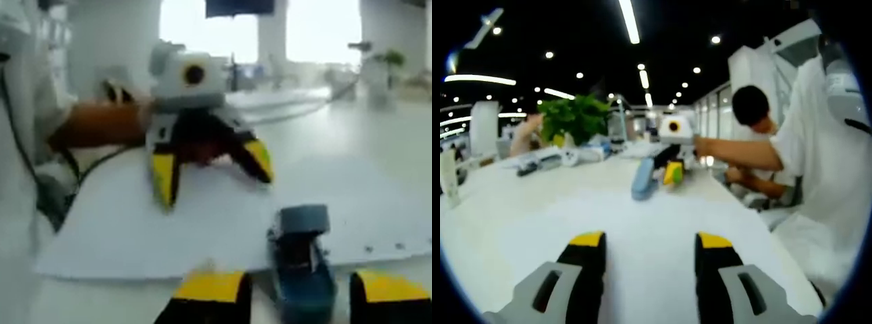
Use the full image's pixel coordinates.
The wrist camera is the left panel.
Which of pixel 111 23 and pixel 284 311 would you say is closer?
pixel 284 311

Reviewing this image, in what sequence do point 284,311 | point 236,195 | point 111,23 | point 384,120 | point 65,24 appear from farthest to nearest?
point 111,23 → point 65,24 → point 384,120 → point 236,195 → point 284,311

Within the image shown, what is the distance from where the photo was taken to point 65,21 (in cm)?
320.2

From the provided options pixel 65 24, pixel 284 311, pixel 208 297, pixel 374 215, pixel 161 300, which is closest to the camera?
pixel 208 297

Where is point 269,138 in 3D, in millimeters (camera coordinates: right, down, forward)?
(82, -35, 450)

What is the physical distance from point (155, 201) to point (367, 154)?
0.263 m

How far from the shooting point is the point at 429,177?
247 millimetres

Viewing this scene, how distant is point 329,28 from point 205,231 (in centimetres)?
532.1

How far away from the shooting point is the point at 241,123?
0.309 meters

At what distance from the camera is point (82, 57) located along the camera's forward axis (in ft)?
13.385

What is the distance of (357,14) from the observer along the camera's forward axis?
14.954 ft

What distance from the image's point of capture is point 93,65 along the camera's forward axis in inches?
163.39

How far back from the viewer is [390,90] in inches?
23.15

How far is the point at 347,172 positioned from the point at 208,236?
0.564 ft

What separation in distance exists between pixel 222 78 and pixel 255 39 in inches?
180.03

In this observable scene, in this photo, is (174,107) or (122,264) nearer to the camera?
(122,264)

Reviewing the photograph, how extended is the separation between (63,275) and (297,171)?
251mm

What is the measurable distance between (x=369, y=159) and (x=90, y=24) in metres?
4.764

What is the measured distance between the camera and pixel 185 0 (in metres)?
4.147

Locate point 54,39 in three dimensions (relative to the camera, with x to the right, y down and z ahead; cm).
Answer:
(-203.6, -135.2, 293.9)

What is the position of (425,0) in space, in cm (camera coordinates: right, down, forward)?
(430.0, -351.8, 442.4)

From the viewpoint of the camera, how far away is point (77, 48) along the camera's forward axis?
4029 mm

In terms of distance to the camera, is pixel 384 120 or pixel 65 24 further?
pixel 65 24
